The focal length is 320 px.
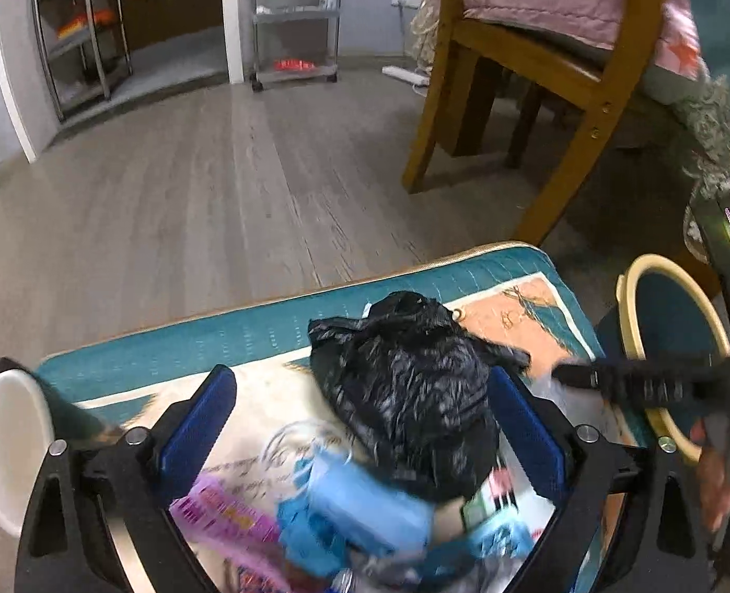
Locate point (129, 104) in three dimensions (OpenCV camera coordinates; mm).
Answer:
(-1123, -900, 1014)

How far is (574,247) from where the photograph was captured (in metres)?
0.66

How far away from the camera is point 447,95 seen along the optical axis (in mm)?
509

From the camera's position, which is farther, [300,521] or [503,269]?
[503,269]

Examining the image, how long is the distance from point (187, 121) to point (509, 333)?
115.0 centimetres

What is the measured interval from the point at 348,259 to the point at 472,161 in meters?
0.51

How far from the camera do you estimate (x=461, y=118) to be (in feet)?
2.32

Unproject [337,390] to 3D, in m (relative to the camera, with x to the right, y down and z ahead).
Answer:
(-0.014, 0.049, 0.161)

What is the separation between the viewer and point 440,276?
26.6 cm

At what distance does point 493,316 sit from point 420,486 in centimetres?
15.6

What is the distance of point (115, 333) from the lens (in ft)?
1.45

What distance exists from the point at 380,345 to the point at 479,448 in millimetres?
84

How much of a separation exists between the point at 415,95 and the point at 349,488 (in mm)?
1292

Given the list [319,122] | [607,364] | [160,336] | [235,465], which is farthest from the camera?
[319,122]

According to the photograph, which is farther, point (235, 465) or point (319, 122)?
point (319, 122)

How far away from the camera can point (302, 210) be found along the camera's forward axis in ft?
2.09

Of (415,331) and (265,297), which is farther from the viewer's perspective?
(265,297)

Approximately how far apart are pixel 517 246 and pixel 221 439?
1.044 feet

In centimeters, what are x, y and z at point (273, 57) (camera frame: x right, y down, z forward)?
(-38.0, -98.8, 102.5)

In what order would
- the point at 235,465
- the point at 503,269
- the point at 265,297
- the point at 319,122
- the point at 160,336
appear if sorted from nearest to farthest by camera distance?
the point at 235,465
the point at 160,336
the point at 503,269
the point at 265,297
the point at 319,122

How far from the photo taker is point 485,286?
261mm

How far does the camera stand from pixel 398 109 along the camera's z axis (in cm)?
96.2

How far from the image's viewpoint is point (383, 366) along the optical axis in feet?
0.58
